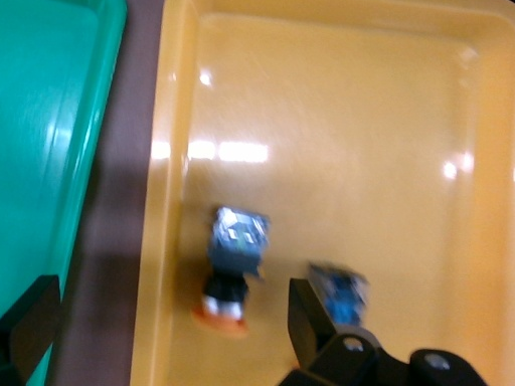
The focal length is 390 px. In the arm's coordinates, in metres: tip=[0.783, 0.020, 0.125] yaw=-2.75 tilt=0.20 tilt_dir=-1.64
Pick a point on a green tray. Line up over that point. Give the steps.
Green tray: pixel (5, 33)
Spot straight below the gripper: (173, 244)
Error right in the image: about -0.118 m
Error up in the image: about 0.149 m
Image right, in the arm's axes = (cos(yaw), sin(yaw)) = (cos(-2.75), sin(-2.75)) = (-0.924, -0.382)
Image up, in the arm's axes = (-sin(yaw), cos(yaw)) = (0.382, -0.924)
Move = error right * image right + error up * image up = -0.118 * (-0.924, -0.382) + 0.149 * (0.382, -0.924) = (0.166, -0.093) m
Goal = tip + move = (0.783, 0.020) + (0.166, -0.093) = (0.949, -0.073) m
Distance to move = sqrt(0.166^2 + (-0.093)^2) = 0.190 m
Already lined up (within 0.02 m)? 0.190 >= 0.02, so no
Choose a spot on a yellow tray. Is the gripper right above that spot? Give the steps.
Yellow tray: pixel (347, 109)
Spot straight below the gripper: (173, 244)
Error right in the image: about 0.131 m
Error up in the image: about 0.094 m
Image right, in the arm's axes = (cos(yaw), sin(yaw)) = (cos(-2.75), sin(-2.75)) = (-0.924, -0.382)
Image up, in the arm's axes = (-sin(yaw), cos(yaw)) = (0.382, -0.924)
Move = error right * image right + error up * image up = 0.131 * (-0.924, -0.382) + 0.094 * (0.382, -0.924) = (-0.085, -0.137) m
Goal = tip + move = (0.783, 0.020) + (-0.085, -0.137) = (0.698, -0.117) m
Distance to move = sqrt((-0.085)^2 + (-0.137)^2) = 0.161 m
Lined up (within 0.02 m)? 0.161 >= 0.02, so no
